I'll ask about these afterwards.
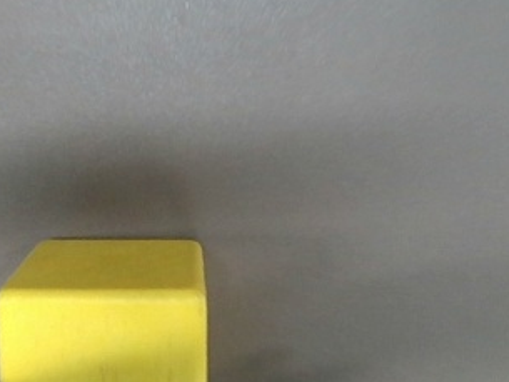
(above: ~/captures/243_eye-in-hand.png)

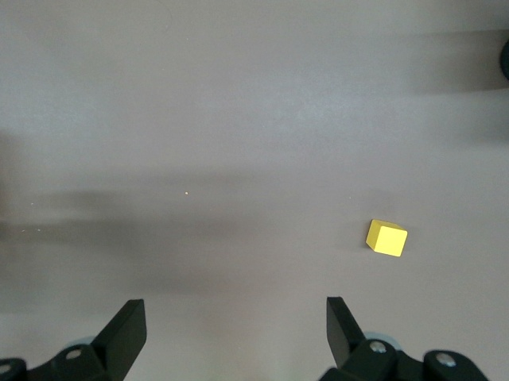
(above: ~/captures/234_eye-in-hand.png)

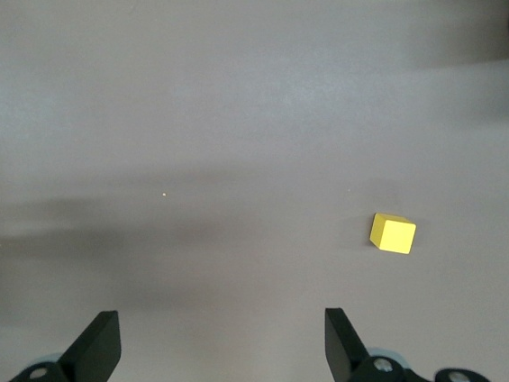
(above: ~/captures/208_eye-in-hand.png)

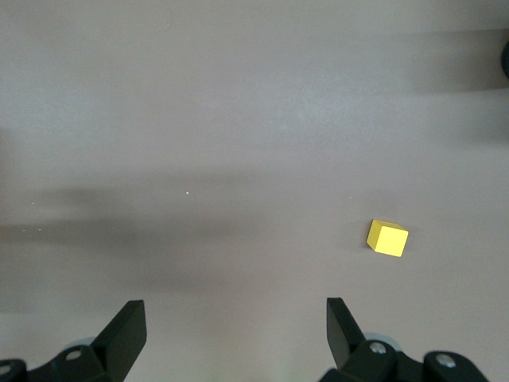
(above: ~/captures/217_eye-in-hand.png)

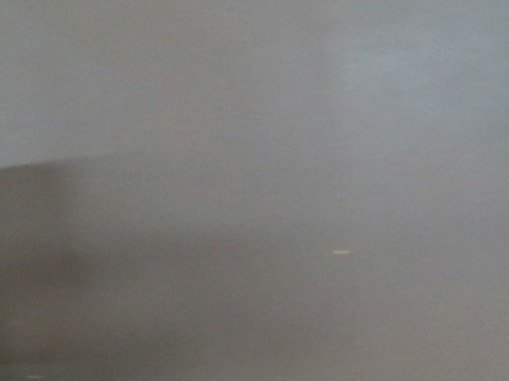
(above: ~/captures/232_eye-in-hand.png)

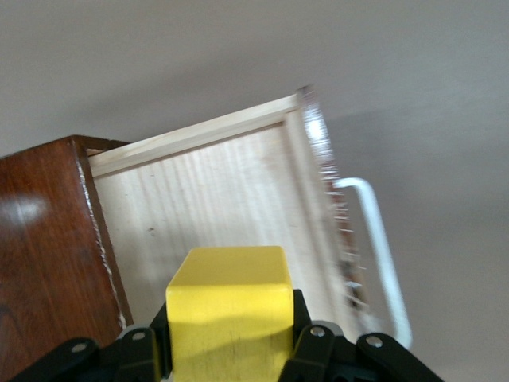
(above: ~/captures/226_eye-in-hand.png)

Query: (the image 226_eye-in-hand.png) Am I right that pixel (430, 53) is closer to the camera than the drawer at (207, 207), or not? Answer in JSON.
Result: {"answer": false}
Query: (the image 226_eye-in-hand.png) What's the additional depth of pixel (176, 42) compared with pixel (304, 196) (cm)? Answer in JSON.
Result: {"answer_cm": 12}
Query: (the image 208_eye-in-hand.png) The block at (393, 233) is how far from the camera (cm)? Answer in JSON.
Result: {"answer_cm": 55}
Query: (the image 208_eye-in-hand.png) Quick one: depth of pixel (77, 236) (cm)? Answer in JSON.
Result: {"answer_cm": 60}
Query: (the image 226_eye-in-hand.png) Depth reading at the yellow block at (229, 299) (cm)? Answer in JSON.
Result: {"answer_cm": 13}
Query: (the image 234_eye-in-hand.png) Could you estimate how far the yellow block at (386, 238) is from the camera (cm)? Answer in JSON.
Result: {"answer_cm": 55}
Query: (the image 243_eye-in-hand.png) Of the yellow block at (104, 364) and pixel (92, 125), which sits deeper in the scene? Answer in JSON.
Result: {"answer": "pixel (92, 125)"}
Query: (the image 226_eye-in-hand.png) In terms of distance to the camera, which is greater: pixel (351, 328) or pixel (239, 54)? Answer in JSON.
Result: {"answer": "pixel (239, 54)"}
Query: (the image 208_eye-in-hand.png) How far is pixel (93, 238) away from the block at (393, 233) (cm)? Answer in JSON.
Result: {"answer_cm": 51}
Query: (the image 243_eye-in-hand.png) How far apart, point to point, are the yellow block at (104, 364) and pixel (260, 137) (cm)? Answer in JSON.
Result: {"answer_cm": 8}
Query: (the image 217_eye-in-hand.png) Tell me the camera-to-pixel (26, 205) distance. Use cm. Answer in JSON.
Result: {"answer_cm": 61}
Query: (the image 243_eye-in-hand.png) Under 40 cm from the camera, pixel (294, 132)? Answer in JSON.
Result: {"answer": true}
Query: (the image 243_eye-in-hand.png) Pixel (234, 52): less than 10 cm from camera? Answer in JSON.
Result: {"answer": false}
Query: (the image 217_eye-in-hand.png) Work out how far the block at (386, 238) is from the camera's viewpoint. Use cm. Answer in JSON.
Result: {"answer_cm": 55}
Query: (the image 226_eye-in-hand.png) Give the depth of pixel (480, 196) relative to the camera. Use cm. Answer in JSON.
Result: {"answer_cm": 38}
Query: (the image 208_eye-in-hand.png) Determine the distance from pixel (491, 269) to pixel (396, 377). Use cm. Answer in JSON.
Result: {"answer_cm": 64}
